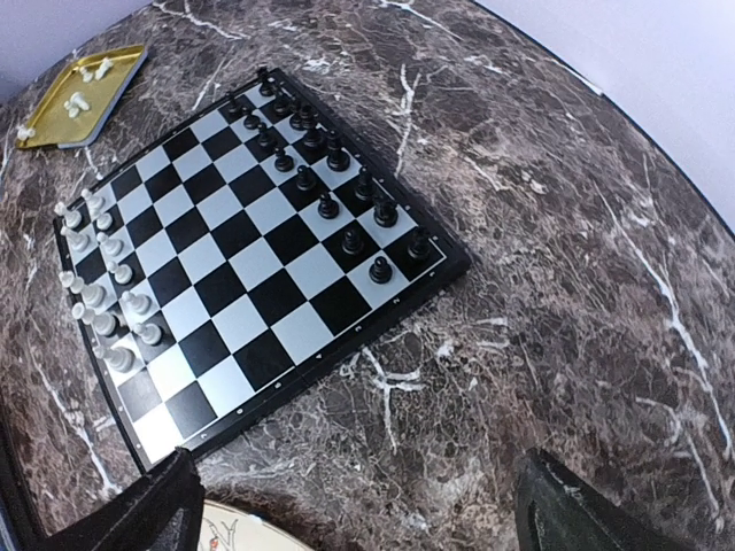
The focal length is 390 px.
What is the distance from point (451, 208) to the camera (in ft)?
1.004

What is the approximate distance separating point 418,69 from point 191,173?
0.825 feet

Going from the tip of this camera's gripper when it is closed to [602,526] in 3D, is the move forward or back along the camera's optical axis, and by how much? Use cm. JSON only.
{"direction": "back", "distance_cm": 4.0}

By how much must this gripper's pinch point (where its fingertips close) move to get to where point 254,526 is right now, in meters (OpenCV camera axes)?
(-0.064, 0.103, 0.112)

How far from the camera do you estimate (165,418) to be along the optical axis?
0.792 ft

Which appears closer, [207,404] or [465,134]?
[207,404]

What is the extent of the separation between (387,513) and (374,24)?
494 mm

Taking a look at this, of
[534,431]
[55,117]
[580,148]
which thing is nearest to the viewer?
[534,431]

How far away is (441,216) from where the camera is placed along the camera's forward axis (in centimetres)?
30.4

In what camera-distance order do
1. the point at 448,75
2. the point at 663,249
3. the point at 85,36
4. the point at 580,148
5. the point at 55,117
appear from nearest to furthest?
the point at 663,249
the point at 580,148
the point at 448,75
the point at 55,117
the point at 85,36

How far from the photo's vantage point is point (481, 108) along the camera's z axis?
34.6 cm

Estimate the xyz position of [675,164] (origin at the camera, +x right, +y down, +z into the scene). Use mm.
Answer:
(354, -124, 325)

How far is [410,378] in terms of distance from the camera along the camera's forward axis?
0.852ft

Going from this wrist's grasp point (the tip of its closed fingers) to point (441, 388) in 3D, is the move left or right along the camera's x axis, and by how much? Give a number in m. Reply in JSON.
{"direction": "right", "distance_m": 0.057}

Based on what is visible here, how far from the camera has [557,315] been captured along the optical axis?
268 mm

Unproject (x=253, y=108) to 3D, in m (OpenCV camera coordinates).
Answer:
(-0.098, -0.159, 0.342)

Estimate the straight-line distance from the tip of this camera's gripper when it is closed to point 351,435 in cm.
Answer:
16.3

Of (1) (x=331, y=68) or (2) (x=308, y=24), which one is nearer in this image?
(1) (x=331, y=68)

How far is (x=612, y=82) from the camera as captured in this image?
0.353 m

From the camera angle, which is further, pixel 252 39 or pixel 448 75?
pixel 252 39

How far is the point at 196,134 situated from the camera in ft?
1.099

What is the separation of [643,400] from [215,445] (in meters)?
0.316

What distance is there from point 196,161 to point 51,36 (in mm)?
525

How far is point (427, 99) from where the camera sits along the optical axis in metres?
0.353

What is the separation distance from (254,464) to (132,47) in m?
0.535

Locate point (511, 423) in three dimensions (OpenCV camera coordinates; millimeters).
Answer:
(106, 100, 243)

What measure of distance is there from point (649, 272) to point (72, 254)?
0.513 metres
